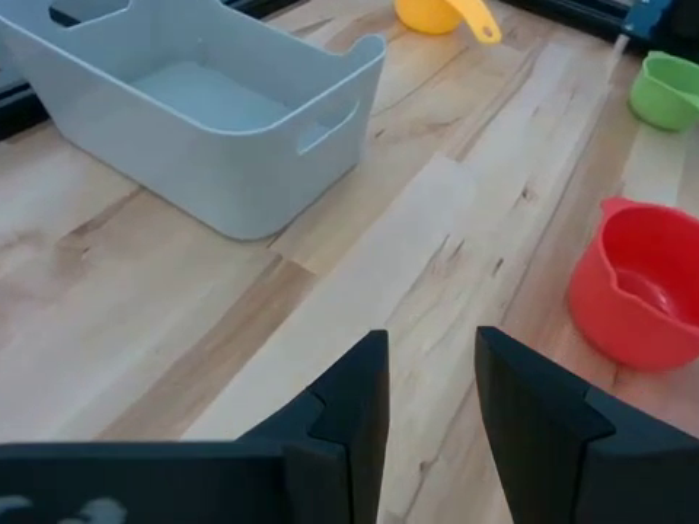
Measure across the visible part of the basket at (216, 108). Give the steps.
Actual span ~ 20.0 cm
Edges: (25, 75), (360, 149)
Span in pixels = sqrt((360 - 25)**2 + (149 - 75)**2) = 343 px
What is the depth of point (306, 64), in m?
0.327
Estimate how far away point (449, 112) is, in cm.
39.6
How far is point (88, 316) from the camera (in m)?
0.232
